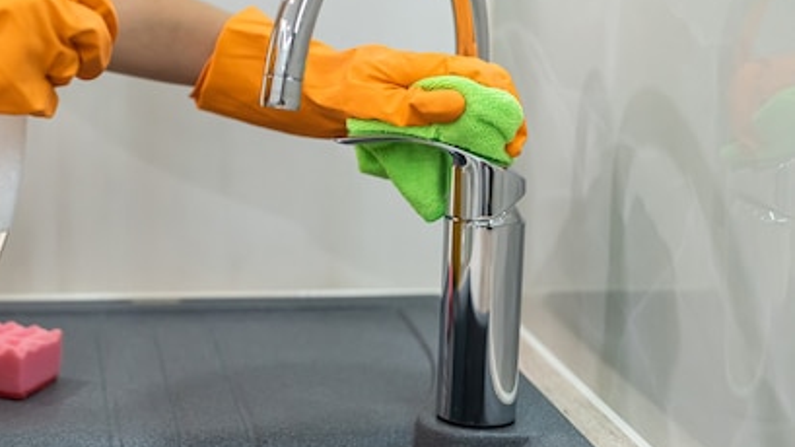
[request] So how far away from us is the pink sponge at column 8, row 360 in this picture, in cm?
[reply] approximately 139.1 centimeters
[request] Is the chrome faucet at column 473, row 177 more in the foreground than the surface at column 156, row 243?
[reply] yep
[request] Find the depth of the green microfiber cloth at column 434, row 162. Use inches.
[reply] approximately 51.9 inches
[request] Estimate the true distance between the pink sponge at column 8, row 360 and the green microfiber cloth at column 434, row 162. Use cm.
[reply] approximately 31.0 centimeters
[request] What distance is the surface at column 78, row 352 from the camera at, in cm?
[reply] approximately 149.4 centimeters
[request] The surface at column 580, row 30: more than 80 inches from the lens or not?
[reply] nope
